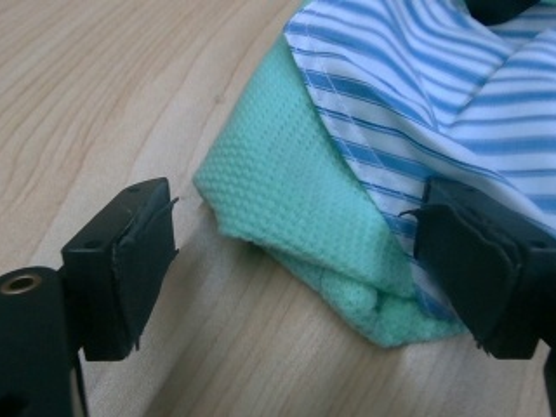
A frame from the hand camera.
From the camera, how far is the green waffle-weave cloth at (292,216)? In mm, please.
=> I'd estimate 83mm.
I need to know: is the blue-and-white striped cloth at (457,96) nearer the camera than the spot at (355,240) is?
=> No.
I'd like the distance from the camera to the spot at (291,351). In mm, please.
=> The camera is 98mm from the spot at (291,351).
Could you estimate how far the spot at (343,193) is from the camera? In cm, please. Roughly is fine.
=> About 9cm.
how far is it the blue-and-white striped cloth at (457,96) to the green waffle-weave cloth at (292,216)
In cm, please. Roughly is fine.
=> My estimate is 6cm.
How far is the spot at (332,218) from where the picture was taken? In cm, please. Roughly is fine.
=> I'd estimate 8cm.
